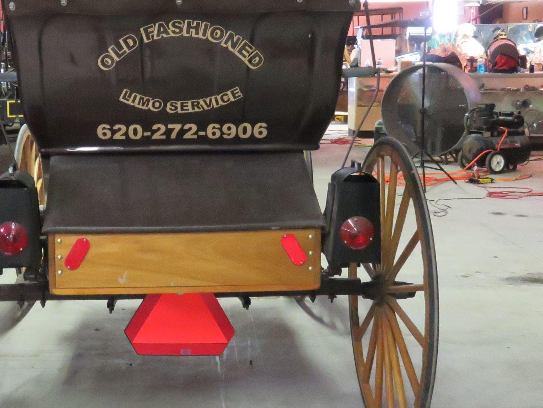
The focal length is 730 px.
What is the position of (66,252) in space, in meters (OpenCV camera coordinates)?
(-0.62, 0.15, 2.18)

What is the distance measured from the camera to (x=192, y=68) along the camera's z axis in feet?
7.56

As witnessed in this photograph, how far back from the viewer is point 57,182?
93.2 inches

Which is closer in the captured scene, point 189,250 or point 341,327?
point 189,250

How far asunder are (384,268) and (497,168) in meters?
6.15

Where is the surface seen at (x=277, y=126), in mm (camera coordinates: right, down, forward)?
(17, -265, 2508)

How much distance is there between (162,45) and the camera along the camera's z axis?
2.25 metres

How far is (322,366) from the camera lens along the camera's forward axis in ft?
10.0

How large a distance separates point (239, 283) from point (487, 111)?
6.96 m

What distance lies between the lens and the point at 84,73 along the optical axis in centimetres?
226

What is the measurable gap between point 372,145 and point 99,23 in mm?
1007

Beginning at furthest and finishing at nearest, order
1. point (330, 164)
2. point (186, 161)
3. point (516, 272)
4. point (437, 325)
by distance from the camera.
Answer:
point (330, 164) → point (516, 272) → point (186, 161) → point (437, 325)

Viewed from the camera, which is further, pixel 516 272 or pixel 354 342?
pixel 516 272

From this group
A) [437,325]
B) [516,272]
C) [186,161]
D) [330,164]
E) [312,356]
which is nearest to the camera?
[437,325]

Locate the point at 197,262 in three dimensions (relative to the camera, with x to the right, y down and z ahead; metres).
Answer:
(-0.23, 0.18, 2.23)

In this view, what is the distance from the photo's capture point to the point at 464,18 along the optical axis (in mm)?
18853

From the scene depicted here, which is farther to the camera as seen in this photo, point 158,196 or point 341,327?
point 341,327

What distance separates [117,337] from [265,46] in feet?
5.18

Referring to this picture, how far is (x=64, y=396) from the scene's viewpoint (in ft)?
8.70

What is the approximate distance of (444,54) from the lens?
9.86 m

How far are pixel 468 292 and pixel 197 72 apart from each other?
2.35 metres

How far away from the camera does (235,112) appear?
245cm

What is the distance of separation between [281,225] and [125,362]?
3.69 ft
